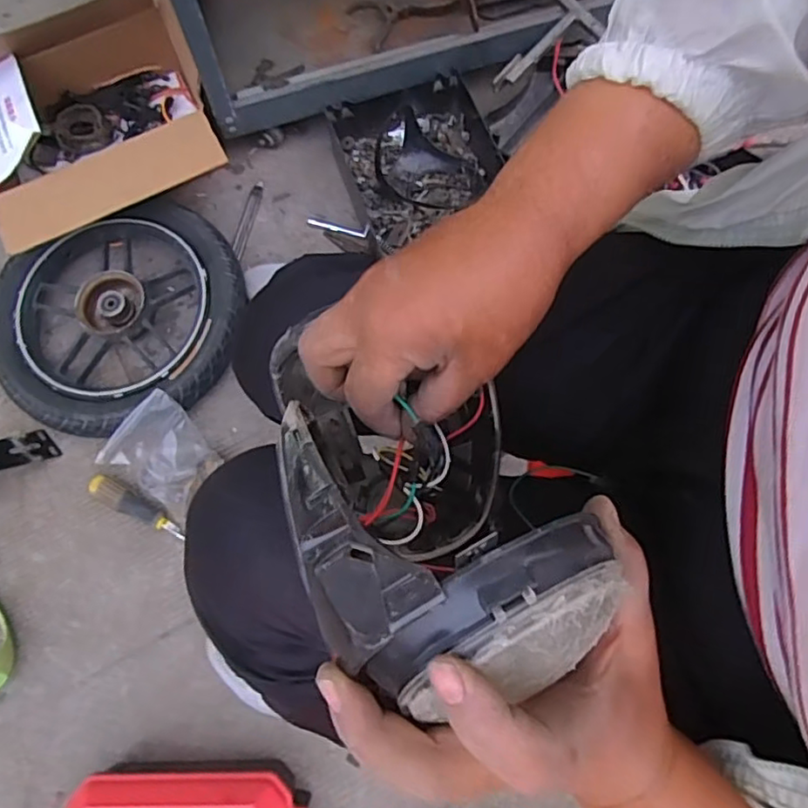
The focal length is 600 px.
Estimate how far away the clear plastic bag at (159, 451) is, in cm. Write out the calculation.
Endpoints: (120, 424), (203, 480)
Actual size: about 13.2 cm
Size in the image = sqrt((203 - 120)^2 + (480 - 424)^2) = 100 px
Depth = focal length * actual size / size in the image = 600 * 13.2 / 100 = 79.2 cm
